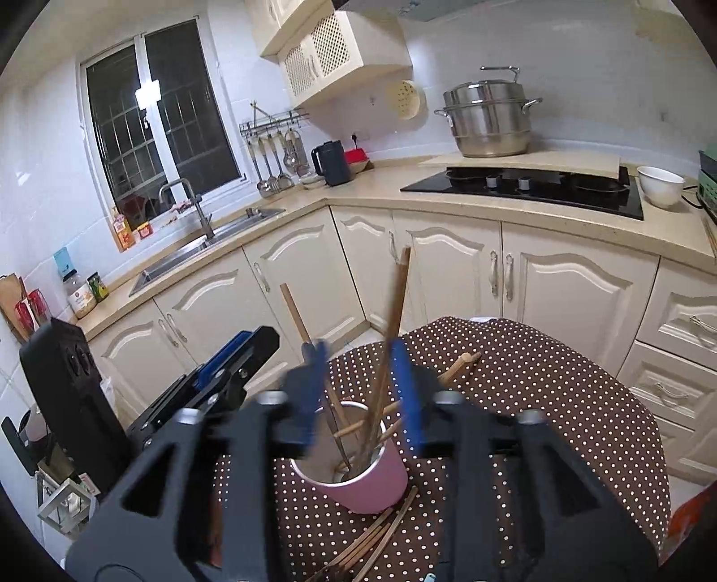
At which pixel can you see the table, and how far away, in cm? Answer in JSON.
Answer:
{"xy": [560, 403], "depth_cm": 23.6}

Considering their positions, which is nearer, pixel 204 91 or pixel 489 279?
pixel 489 279

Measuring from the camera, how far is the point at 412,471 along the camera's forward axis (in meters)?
0.23

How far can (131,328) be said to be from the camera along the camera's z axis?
0.80m

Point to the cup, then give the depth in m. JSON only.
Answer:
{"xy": [368, 486], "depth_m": 0.163}

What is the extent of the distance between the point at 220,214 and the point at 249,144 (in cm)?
46.0

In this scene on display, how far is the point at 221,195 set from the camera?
144.8 centimetres

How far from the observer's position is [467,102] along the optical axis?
0.67 meters

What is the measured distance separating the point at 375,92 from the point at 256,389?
68.16 inches

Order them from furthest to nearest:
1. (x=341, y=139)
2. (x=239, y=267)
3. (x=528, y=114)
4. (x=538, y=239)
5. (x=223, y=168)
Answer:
(x=341, y=139)
(x=223, y=168)
(x=239, y=267)
(x=528, y=114)
(x=538, y=239)

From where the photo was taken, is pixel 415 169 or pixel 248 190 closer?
pixel 415 169

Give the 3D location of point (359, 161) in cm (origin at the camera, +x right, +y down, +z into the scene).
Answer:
(-0.4, -70.3, 159.7)

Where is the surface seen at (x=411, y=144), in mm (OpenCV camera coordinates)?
(283, -723, 1386)

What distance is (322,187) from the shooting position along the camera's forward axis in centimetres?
148.7

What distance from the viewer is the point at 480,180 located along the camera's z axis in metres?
0.78

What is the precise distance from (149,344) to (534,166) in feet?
4.80

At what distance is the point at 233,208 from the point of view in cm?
149.4

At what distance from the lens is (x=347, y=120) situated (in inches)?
65.05

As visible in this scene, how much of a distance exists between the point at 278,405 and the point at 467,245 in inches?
29.09
